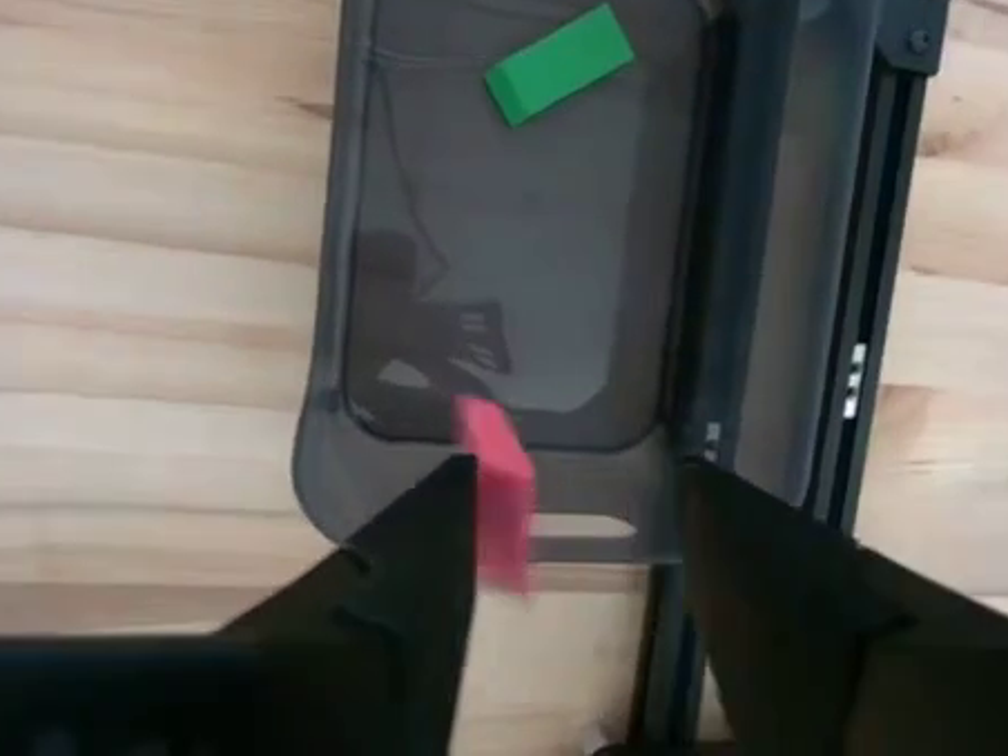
Teleop here, how wide is the green eraser so I can set the jaws? Tell me briefly. My estimate is 2.1cm.
What's the end-to-end length of the green eraser? Tell me briefly. My estimate is 5.2cm.
Give me the depth of the translucent grey bin. Tell me briefly. Approximately 24.9cm.
how far the green eraser at x=558, y=63 from the translucent grey bin at x=476, y=244
Tell me briefly. Just about 6.7cm.
